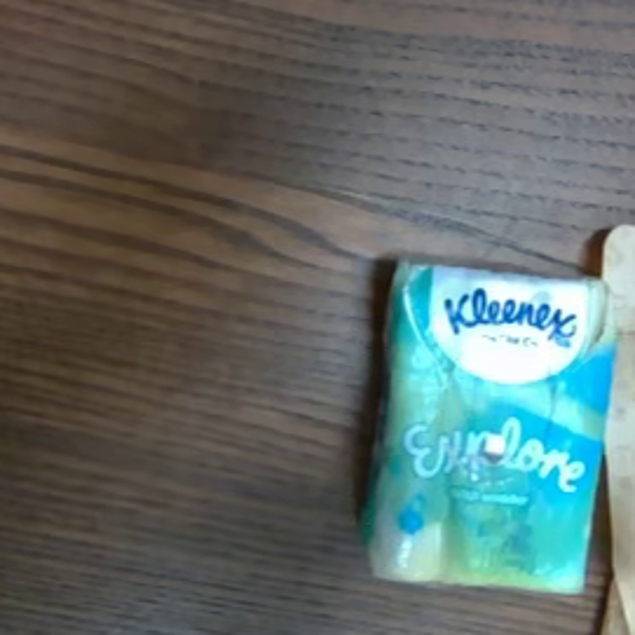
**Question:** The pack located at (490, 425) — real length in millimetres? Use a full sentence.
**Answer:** The estimated length of the pack located at (490, 425) is 72 mm.

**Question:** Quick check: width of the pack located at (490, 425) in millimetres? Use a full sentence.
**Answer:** Side to side, the width of the pack located at (490, 425) is about 50 mm.

